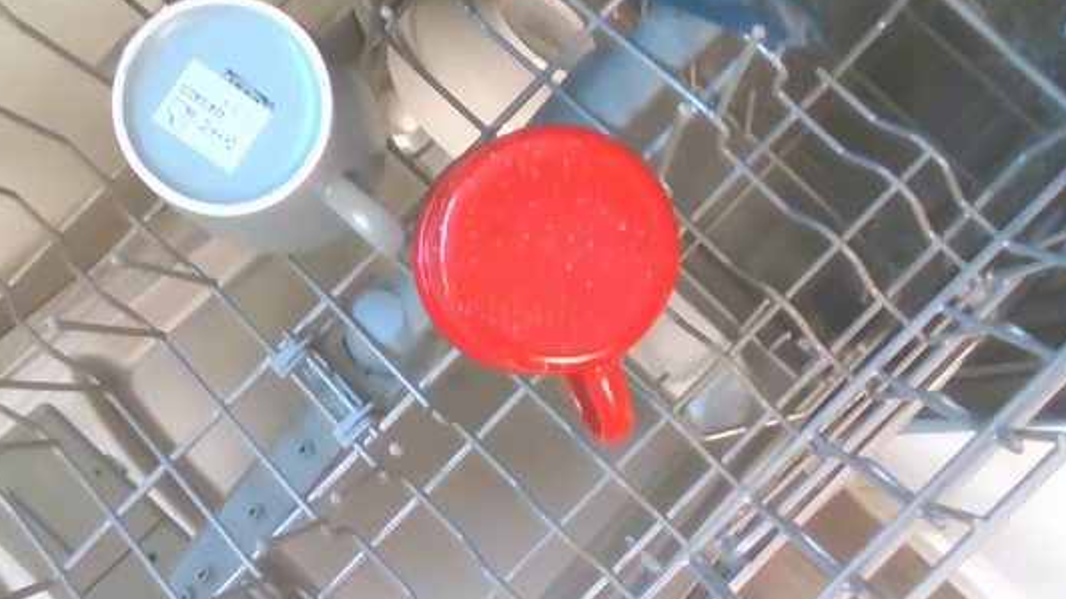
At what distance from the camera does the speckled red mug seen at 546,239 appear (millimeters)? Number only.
381
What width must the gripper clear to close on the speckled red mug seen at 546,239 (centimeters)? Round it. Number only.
8
